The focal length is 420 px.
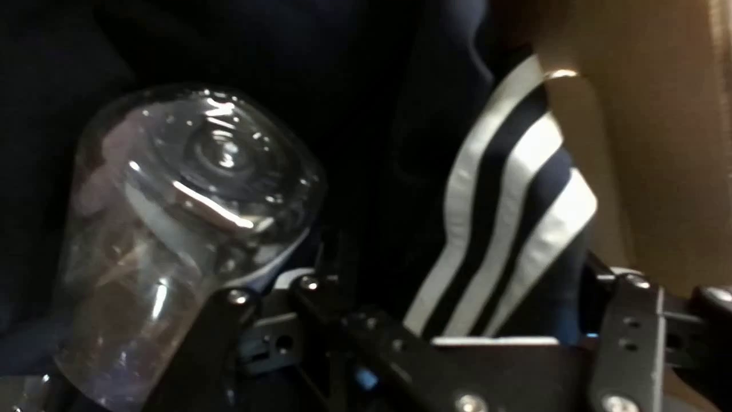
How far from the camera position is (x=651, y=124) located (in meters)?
0.152

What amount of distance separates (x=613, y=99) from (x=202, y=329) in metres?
0.162

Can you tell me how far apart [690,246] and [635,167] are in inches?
1.42

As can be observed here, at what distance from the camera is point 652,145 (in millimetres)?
156

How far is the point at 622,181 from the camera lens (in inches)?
6.86

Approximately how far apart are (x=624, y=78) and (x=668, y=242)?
0.069 m

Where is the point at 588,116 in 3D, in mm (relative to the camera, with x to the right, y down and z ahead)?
(90, -37, 171)

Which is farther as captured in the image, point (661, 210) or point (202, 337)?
point (661, 210)

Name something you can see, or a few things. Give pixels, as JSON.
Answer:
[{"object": "clear container", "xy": [189, 240]}, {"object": "jacket", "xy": [486, 201]}]

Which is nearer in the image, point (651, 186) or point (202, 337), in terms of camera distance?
point (202, 337)

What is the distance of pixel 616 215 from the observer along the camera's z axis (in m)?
0.184

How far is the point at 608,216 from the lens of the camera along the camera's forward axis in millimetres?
186

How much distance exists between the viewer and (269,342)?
10.6 centimetres

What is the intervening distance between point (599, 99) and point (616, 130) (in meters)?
0.014

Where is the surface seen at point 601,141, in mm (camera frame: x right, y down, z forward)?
(96, -27, 173)

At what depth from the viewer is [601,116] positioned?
168 millimetres

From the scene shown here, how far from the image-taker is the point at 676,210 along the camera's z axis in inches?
6.26
